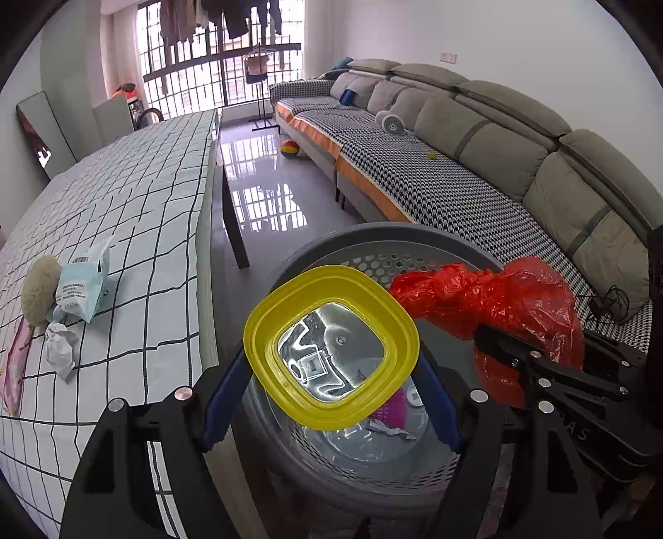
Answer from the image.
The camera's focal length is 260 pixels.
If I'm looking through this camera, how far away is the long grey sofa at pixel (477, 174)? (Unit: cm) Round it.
102 cm
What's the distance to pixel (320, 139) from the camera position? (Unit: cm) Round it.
131 cm
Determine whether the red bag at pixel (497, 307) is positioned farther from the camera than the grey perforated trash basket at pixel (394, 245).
no
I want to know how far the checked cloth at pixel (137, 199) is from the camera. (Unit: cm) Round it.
26 cm
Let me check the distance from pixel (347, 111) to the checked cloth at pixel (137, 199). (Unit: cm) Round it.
186 cm
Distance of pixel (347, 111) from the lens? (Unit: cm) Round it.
165 cm
